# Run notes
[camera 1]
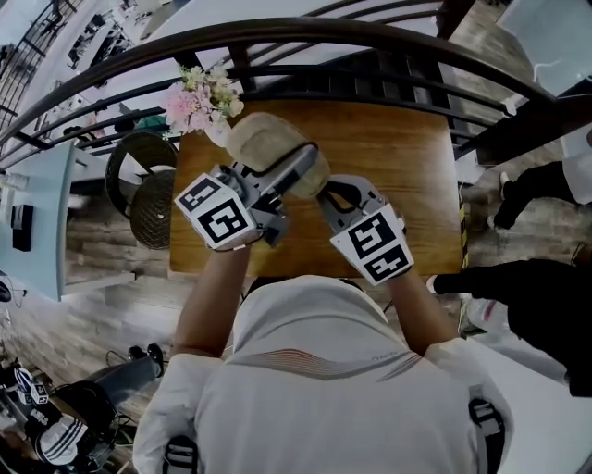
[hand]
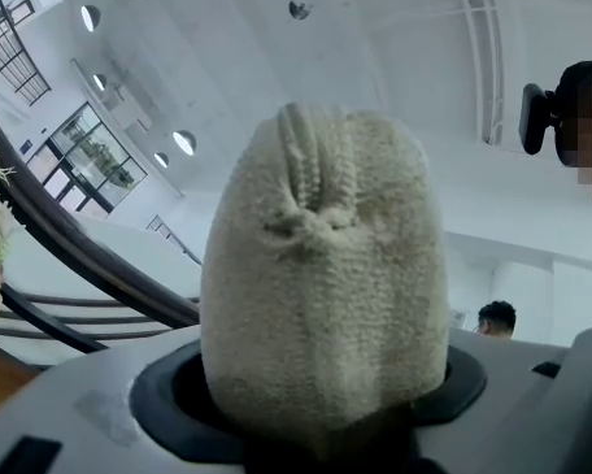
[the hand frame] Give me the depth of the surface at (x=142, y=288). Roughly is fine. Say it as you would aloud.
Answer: Thirty-seven centimetres
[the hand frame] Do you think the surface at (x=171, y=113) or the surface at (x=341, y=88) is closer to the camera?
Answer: The surface at (x=341, y=88)
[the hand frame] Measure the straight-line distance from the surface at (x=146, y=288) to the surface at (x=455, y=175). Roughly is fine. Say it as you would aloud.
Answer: Two hundred twenty-three centimetres
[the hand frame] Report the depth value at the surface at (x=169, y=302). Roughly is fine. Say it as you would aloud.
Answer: Forty-two centimetres
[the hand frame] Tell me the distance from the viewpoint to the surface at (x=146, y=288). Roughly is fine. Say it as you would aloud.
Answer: Thirty-eight centimetres
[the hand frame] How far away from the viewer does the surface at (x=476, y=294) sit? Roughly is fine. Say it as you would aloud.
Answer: Two hundred twenty-five centimetres
